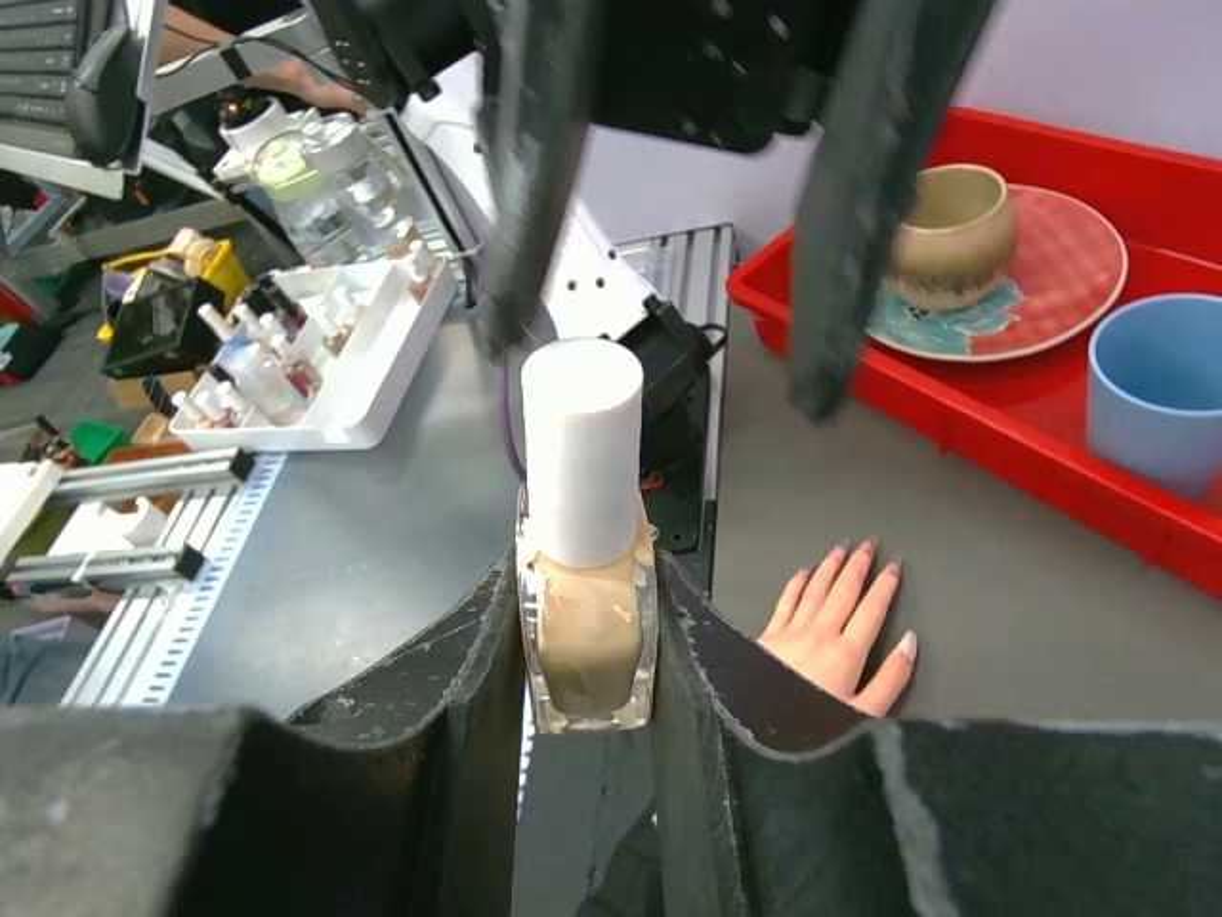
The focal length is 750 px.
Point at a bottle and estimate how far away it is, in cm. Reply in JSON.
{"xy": [587, 577], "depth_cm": 10.8}
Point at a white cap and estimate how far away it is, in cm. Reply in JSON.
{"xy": [583, 383], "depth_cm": 9.1}
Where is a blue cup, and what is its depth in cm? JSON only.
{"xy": [1156, 352], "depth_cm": 42.8}
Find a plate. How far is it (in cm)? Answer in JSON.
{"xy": [1062, 285], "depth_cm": 59.2}
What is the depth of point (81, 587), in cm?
74.9
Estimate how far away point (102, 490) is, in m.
0.845
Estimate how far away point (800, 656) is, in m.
0.457
